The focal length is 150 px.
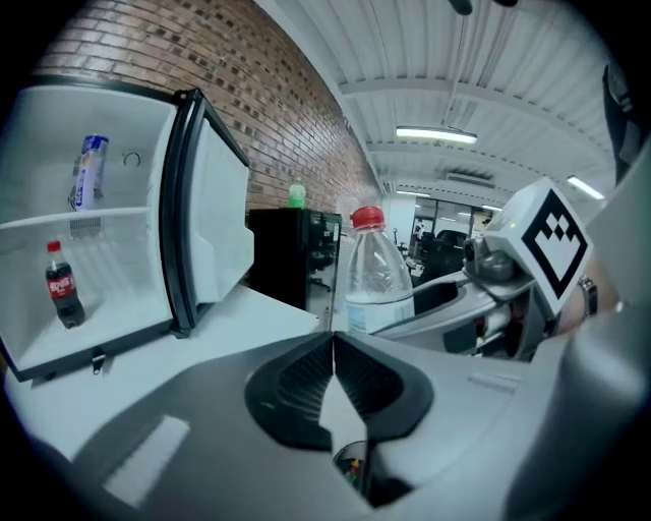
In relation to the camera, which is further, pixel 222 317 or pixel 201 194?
pixel 222 317

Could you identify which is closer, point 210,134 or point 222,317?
point 210,134

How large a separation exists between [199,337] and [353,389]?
0.345m

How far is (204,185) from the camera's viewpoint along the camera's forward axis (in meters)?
0.253

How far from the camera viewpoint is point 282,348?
0.080 m

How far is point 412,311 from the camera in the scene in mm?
117

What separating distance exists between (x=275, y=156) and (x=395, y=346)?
1103 mm

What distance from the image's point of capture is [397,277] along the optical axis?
11.6 cm

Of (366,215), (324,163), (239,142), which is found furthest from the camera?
(324,163)

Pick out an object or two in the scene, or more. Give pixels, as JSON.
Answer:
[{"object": "blue-and-white bottle", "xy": [90, 171]}, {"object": "cola bottle", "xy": [64, 285]}]

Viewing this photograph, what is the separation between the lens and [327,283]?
90.2 cm

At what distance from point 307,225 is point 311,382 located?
0.595 m

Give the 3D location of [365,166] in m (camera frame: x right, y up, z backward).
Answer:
(0.693, 1.842, -2.746)

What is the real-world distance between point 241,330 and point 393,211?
5.533 m

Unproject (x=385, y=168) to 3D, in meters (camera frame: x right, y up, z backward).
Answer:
(1.526, 2.557, -3.840)

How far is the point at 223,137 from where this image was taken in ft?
0.906

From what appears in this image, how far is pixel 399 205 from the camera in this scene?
486.1 cm

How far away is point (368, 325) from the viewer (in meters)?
0.117
